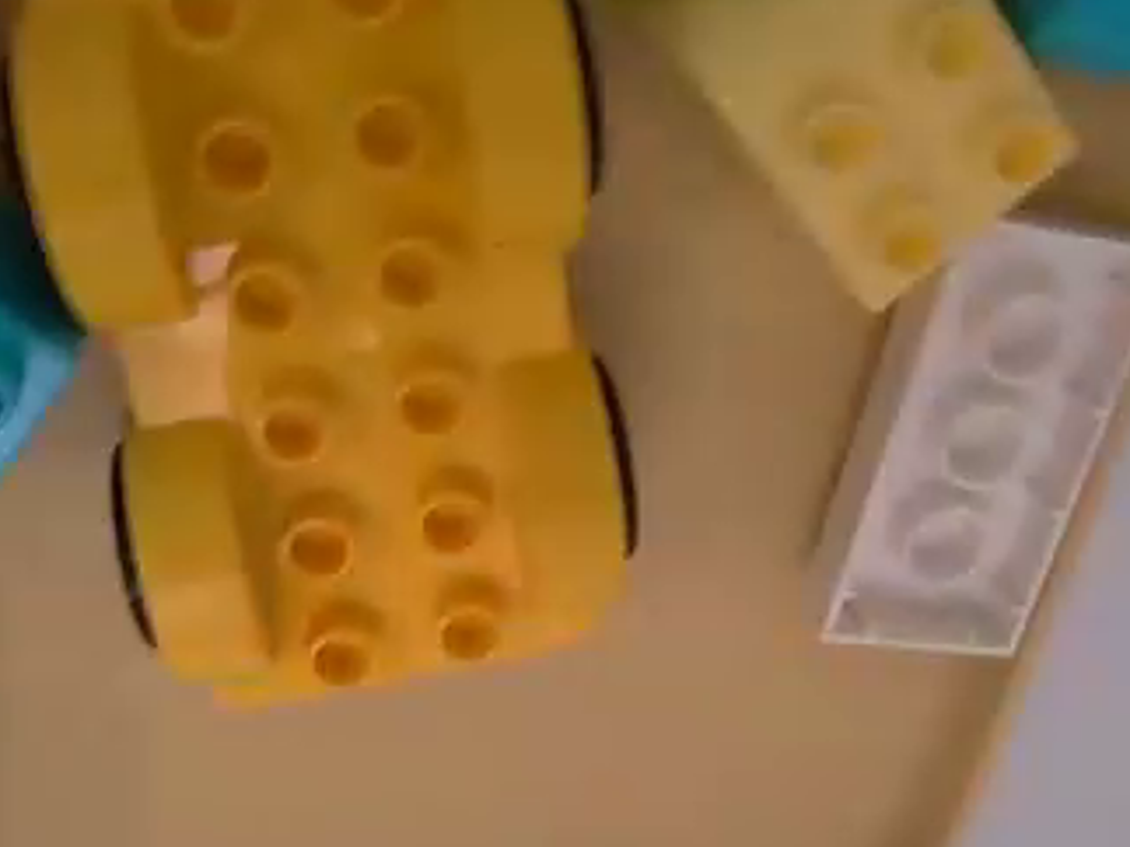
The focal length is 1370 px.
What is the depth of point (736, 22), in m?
0.156
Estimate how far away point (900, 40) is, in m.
0.155
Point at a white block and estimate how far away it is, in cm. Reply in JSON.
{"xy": [1002, 376], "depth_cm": 18.5}
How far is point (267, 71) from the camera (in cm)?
14.1
